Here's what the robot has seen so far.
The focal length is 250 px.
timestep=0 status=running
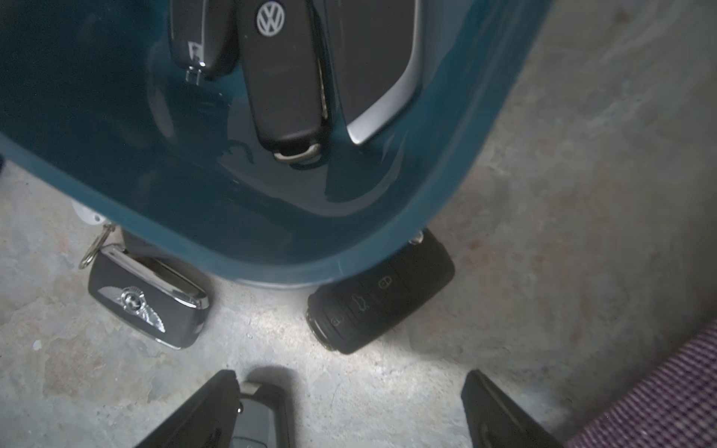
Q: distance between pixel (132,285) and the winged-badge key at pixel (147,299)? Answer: 1 cm.
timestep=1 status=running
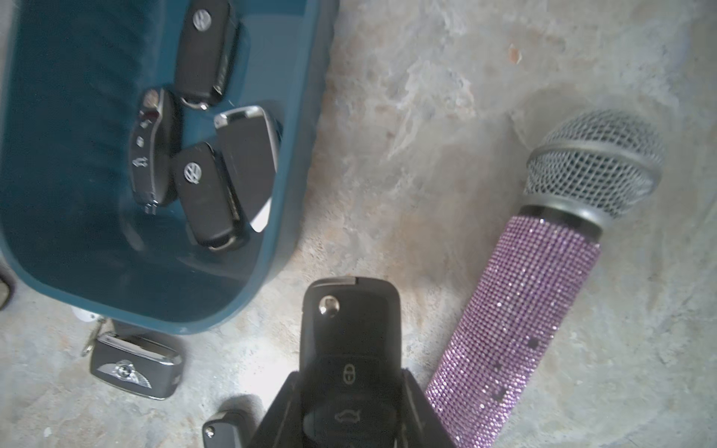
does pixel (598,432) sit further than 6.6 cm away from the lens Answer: Yes.
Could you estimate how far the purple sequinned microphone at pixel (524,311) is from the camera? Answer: 12 cm.
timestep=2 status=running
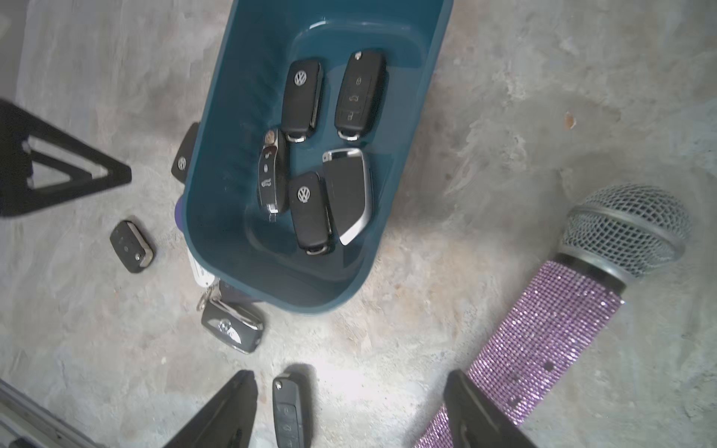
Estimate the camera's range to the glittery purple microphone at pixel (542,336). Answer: 15 cm.
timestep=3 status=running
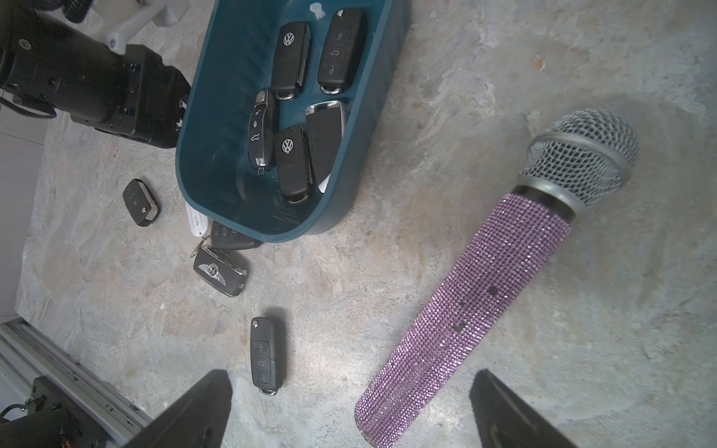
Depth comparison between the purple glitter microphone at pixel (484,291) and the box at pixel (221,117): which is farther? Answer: The box.
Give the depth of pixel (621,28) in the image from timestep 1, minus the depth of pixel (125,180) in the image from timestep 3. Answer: -23 cm.
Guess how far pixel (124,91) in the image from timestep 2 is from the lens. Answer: 34 cm.
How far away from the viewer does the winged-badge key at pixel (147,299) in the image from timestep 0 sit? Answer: 13 cm.
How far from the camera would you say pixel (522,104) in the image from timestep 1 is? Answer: 16 cm.
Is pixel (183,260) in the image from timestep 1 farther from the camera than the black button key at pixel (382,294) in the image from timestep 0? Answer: Yes.
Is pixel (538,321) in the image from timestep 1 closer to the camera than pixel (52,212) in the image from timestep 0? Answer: Yes.
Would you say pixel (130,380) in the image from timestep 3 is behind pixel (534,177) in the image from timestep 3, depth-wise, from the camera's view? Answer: Yes.
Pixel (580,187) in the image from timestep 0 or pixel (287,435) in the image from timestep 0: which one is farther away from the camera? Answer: Pixel (287,435) in the image from timestep 0.
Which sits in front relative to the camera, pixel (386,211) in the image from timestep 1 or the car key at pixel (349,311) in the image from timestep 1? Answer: The car key at pixel (349,311) in the image from timestep 1.
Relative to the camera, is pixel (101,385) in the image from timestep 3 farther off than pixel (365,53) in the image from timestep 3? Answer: Yes.
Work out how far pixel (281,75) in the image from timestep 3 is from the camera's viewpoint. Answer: 25 cm.
